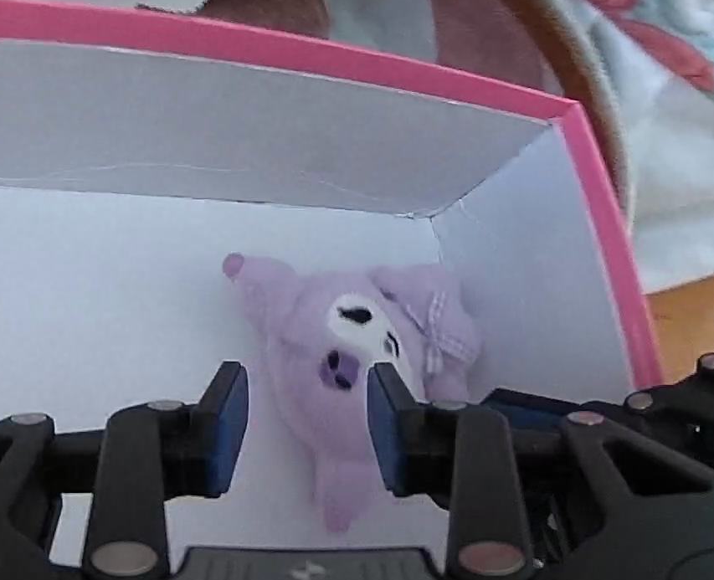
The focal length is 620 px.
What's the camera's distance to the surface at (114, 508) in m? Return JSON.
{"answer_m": 0.069}
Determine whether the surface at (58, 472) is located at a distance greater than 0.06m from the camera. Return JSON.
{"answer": true}
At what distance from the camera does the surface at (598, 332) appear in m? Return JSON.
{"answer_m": 0.222}
